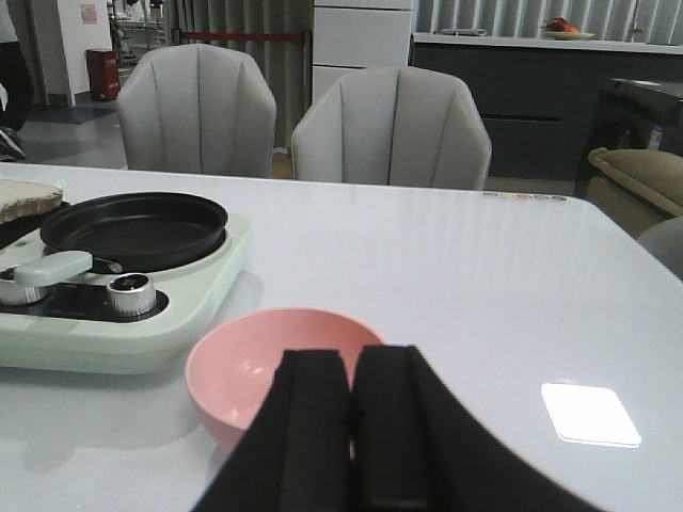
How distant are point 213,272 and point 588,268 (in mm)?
444

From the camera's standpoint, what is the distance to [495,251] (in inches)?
26.33

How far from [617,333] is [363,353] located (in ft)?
1.558

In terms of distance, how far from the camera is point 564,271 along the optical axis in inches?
24.53

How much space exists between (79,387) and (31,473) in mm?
80

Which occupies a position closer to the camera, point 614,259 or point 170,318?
point 170,318

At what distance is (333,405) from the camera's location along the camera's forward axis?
88 millimetres

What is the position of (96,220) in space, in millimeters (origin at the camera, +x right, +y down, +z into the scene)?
(-246, -24, 538)

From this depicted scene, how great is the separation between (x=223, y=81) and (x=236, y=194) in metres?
1.029

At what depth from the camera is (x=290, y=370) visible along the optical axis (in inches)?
3.90

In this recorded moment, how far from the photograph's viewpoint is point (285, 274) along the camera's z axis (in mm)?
583

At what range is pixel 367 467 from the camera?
0.078 meters

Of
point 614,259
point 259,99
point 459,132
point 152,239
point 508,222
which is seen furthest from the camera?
point 259,99

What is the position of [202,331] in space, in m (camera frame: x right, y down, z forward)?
(-0.104, 0.067, 0.403)

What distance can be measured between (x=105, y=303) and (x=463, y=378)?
11.21 inches

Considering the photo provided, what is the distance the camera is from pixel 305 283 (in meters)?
0.566

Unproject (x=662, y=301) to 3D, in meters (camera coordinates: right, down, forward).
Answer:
(0.345, 0.062, 0.565)

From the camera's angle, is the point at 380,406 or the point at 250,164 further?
the point at 250,164

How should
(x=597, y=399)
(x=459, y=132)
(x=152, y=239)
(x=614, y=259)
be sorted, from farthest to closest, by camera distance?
(x=459, y=132) → (x=614, y=259) → (x=152, y=239) → (x=597, y=399)

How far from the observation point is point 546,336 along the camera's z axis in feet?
1.612

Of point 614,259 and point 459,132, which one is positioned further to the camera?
point 459,132

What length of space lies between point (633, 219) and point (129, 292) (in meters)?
1.382

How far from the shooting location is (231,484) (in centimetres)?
6.9
